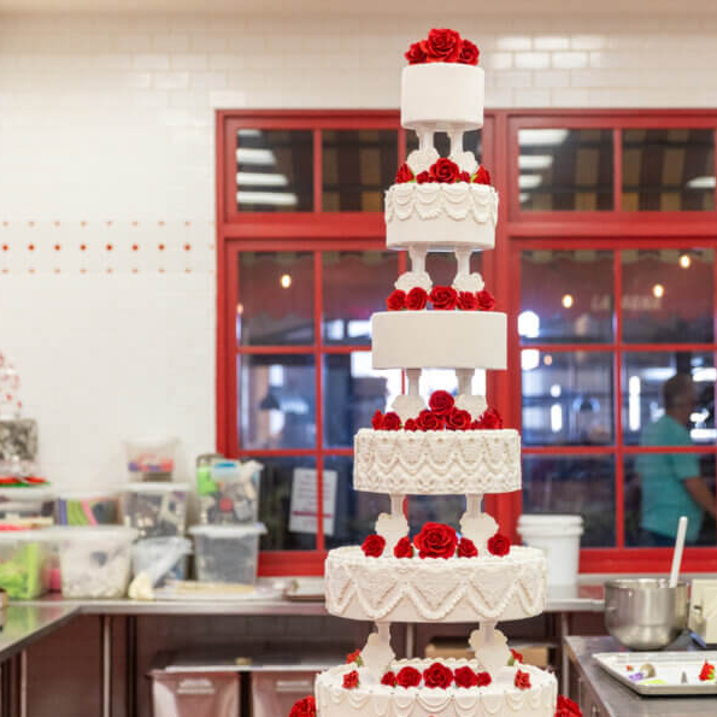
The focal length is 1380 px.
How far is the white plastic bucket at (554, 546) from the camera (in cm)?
553.9
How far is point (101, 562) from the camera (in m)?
5.184
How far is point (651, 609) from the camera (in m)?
3.932
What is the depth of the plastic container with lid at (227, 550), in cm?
541.8
